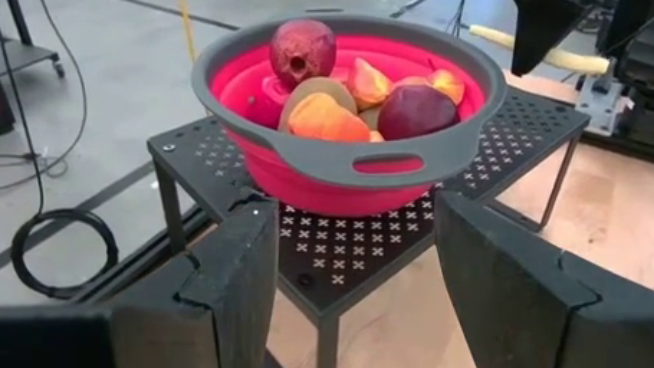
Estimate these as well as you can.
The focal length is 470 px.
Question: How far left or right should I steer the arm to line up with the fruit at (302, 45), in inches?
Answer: Left by 0.7 inches.

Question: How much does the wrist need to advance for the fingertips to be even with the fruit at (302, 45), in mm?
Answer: 203 millimetres.

